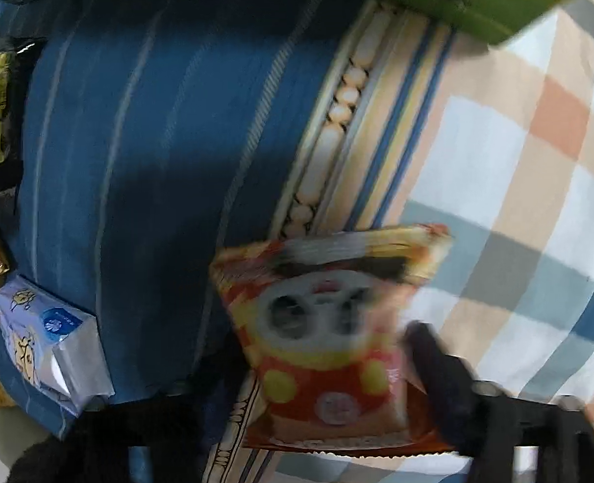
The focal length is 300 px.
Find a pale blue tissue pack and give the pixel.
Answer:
(50,349)

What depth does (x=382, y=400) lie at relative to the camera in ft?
0.243

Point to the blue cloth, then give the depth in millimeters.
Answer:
(138,163), 118 millimeters

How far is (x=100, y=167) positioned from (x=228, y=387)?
0.387 ft

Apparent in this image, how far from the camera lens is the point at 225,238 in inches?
4.67

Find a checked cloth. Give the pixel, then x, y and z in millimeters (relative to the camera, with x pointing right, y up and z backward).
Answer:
(555, 187), at (104, 23, -88)

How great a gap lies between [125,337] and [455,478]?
234mm

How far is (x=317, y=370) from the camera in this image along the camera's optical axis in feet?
0.250

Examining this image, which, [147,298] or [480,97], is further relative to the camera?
[147,298]

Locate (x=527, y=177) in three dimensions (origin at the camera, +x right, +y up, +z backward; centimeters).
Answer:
(8.8, 2.6, -9.0)

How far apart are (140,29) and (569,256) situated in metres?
0.225

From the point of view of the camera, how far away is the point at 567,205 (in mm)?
88

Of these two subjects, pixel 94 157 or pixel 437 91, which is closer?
pixel 437 91

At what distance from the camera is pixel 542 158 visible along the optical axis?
0.283ft

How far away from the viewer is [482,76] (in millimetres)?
85

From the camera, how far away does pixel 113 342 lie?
0.485 ft

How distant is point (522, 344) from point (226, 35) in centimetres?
19.0

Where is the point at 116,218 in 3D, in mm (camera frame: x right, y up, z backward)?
(-88, 11, -127)

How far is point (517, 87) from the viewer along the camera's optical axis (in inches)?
3.23
